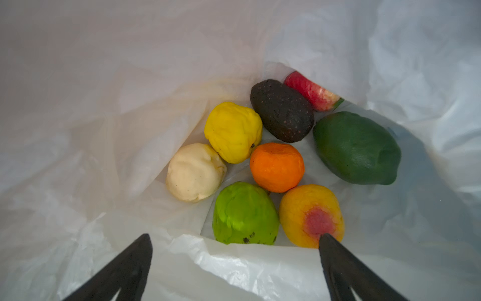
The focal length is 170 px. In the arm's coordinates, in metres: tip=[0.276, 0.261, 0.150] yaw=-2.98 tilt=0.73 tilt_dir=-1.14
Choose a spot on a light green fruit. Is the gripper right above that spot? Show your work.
Light green fruit: at (246, 217)
Spot straight below the gripper: (254, 220)
Gap right in the picture ≈ -0.008 m
Gap up in the picture ≈ 0.002 m
Picture right, in the arm's axes = (cos(yaw), sin(yaw)) = (cos(-2.98), sin(-2.98)) = (-0.987, -0.161)
Picture up, in the arm's axes = (-sin(yaw), cos(yaw)) = (0.161, -0.987)
Move = gap right * picture right + gap up * picture up = -0.008 * (-0.987, -0.161) + 0.002 * (0.161, -0.987) = (0.008, -0.001) m
Goal = tip + move = (0.276, 0.261) + (0.008, -0.001) = (0.284, 0.260) m
Length of the move = sqrt(0.008^2 + (-0.001)^2) = 0.008 m
Lined up (within 0.02 m)? 0.008 < 0.02, so yes
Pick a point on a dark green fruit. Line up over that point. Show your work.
Dark green fruit: at (358, 148)
Spot straight below the gripper: (254, 220)
Gap right in the picture ≈ 0.105 m
Gap up in the picture ≈ 0.067 m
Picture right, in the arm's axes = (cos(yaw), sin(yaw)) = (cos(-2.98), sin(-2.98)) = (-0.987, -0.161)
Picture up, in the arm's axes = (-sin(yaw), cos(yaw)) = (0.161, -0.987)
Move = gap right * picture right + gap up * picture up = 0.105 * (-0.987, -0.161) + 0.067 * (0.161, -0.987) = (-0.093, -0.083) m
Goal = tip + move = (0.276, 0.261) + (-0.093, -0.083) = (0.183, 0.178) m
Length of the move = sqrt((-0.093)^2 + (-0.083)^2) = 0.125 m
Lined up before moving (within 0.02 m)? 0.125 >= 0.02, so no
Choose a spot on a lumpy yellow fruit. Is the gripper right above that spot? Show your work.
Lumpy yellow fruit: at (233, 131)
Spot straight below the gripper: (254, 220)
Gap right in the picture ≈ -0.021 m
Gap up in the picture ≈ 0.089 m
Picture right, in the arm's axes = (cos(yaw), sin(yaw)) = (cos(-2.98), sin(-2.98)) = (-0.987, -0.161)
Picture up, in the arm's axes = (-sin(yaw), cos(yaw)) = (0.161, -0.987)
Move = gap right * picture right + gap up * picture up = -0.021 * (-0.987, -0.161) + 0.089 * (0.161, -0.987) = (0.035, -0.084) m
Goal = tip + move = (0.276, 0.261) + (0.035, -0.084) = (0.311, 0.177) m
Length of the move = sqrt(0.035^2 + (-0.084)^2) = 0.091 m
Lined up (within 0.02 m)? 0.091 >= 0.02, so no
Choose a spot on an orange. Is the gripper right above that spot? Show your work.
Orange: at (276, 163)
Spot straight below the gripper: (254, 220)
Gap right in the picture ≈ 0.024 m
Gap up in the picture ≈ 0.055 m
Picture right, in the arm's axes = (cos(yaw), sin(yaw)) = (cos(-2.98), sin(-2.98)) = (-0.987, -0.161)
Picture up, in the arm's axes = (-sin(yaw), cos(yaw)) = (0.161, -0.987)
Move = gap right * picture right + gap up * picture up = 0.024 * (-0.987, -0.161) + 0.055 * (0.161, -0.987) = (-0.015, -0.058) m
Goal = tip + move = (0.276, 0.261) + (-0.015, -0.058) = (0.261, 0.203) m
Length of the move = sqrt((-0.015)^2 + (-0.058)^2) = 0.060 m
Lined up (within 0.02 m)? 0.060 >= 0.02, so no
